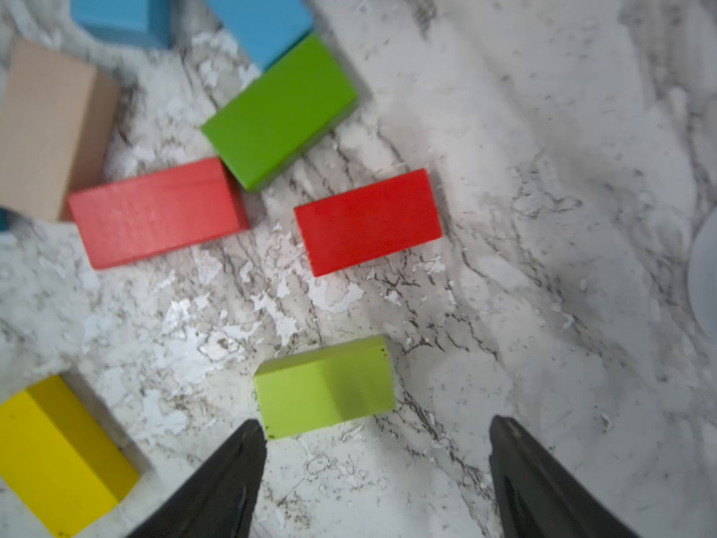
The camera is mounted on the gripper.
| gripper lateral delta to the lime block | Left 21 mm. |
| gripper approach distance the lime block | 36 mm. |
